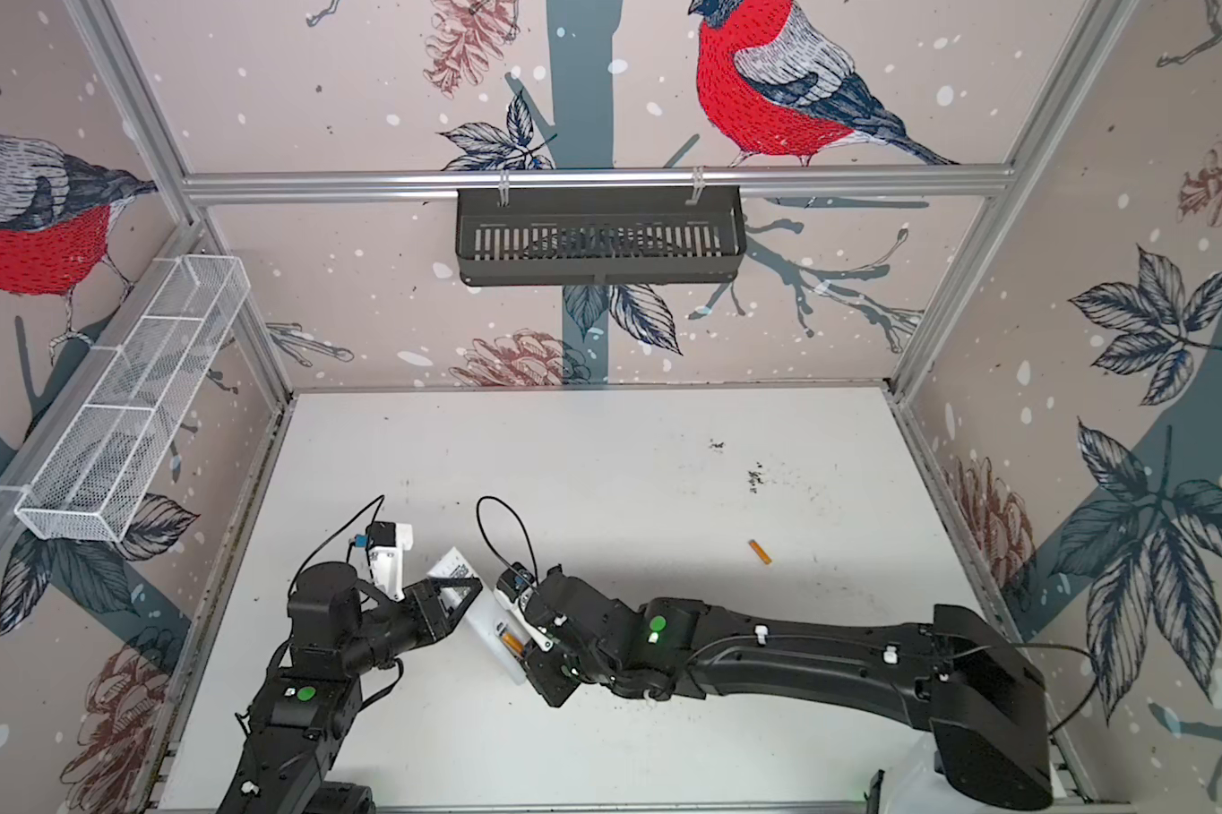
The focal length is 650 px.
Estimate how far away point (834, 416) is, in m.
1.21
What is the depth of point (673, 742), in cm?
83.8
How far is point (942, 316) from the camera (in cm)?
114.1
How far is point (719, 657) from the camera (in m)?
0.53
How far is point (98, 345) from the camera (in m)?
0.80
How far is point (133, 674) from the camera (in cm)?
87.0
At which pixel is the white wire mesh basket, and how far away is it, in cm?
(139, 385), 82.7 cm
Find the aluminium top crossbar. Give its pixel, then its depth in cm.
(687, 184), 94.2 cm
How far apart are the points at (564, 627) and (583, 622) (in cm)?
1.8
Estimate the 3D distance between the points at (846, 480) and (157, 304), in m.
1.08
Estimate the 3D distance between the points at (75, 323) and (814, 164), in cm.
102.0
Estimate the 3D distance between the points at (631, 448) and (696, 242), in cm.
36.7
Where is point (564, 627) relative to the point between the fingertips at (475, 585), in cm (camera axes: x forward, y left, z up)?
-20.3, -10.7, 0.6
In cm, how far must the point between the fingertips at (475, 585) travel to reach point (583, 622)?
23.6
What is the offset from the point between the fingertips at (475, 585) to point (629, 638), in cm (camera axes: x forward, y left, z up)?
-17.8, -16.8, -1.1
